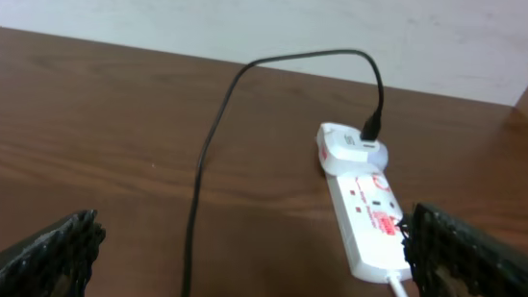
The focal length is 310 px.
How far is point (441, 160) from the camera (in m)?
0.439
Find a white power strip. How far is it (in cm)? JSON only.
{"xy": [354, 158], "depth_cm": 32.8}
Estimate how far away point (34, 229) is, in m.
0.271
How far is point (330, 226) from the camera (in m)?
0.318
